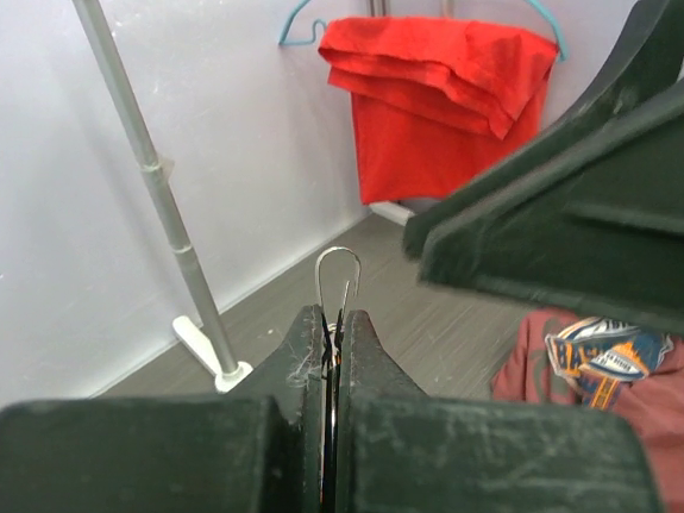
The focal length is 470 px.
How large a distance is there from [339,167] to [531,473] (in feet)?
3.005

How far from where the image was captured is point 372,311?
2.530 ft

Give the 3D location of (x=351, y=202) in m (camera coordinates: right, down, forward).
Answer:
(0.020, -0.113, 0.989)

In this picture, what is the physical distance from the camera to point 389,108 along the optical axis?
29.02 inches

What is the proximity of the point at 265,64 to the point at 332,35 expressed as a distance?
11.8cm

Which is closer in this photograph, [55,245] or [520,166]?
[520,166]

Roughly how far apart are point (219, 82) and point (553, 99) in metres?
0.495

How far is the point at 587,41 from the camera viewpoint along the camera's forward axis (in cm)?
61.6

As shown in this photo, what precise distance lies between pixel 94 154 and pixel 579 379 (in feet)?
2.216

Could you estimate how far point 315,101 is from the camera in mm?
831

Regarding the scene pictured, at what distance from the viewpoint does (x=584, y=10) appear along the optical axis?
59.9 centimetres

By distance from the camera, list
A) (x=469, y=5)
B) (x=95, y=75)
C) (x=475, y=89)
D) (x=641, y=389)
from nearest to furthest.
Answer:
(x=641, y=389)
(x=95, y=75)
(x=475, y=89)
(x=469, y=5)

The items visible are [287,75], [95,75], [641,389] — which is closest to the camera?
[641,389]

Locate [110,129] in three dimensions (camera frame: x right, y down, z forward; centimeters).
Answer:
(-30.7, -16.9, 61.3)

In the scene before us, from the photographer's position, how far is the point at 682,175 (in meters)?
0.098

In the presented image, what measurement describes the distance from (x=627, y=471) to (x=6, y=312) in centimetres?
73.5

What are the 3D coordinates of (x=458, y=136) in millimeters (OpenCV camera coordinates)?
(184, -190, 742)

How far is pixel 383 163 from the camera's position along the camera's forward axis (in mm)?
795

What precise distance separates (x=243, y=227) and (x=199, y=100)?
22.7cm

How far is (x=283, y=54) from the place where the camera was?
0.751 metres

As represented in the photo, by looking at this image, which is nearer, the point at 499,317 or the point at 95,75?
the point at 95,75

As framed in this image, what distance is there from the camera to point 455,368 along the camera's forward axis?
2.151ft
